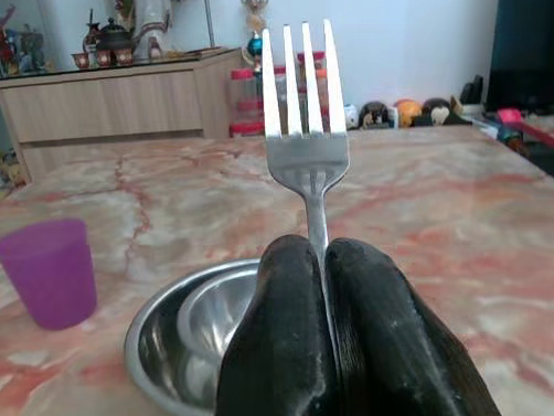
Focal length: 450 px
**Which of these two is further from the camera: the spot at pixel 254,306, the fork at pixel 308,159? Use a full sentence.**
Comparing how far the spot at pixel 254,306 and the fork at pixel 308,159 are from the camera, the farther is the fork at pixel 308,159.

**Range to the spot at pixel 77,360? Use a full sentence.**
The scene depth at the spot at pixel 77,360 is 275 mm.

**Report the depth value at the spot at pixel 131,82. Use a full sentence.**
From where the picture was taken, the spot at pixel 131,82 is about 888 mm away.

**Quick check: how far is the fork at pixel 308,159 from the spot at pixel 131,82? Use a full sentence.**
From the fork at pixel 308,159 to the spot at pixel 131,82 it is 851 mm.

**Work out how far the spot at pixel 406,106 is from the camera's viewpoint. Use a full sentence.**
The scene depth at the spot at pixel 406,106 is 1213 mm.

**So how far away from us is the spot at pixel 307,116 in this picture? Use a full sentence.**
The z-distance from the camera to the spot at pixel 307,116 is 133 mm.

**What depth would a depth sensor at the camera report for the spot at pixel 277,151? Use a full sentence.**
Seen from the camera, the spot at pixel 277,151 lies at a depth of 128 mm.

